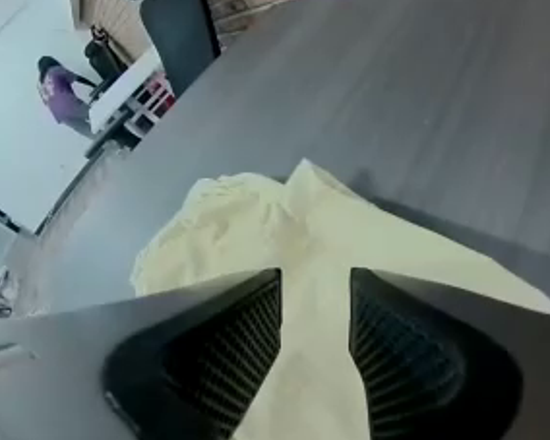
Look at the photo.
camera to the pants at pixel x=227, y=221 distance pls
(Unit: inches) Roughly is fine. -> 10 in
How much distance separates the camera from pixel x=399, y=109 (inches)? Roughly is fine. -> 9 in
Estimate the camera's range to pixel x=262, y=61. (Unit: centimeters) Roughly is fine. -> 45 cm
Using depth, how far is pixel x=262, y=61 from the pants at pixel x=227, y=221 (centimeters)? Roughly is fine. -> 33 cm
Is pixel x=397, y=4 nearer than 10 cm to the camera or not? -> no
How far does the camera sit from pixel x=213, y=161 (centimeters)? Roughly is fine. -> 37 cm
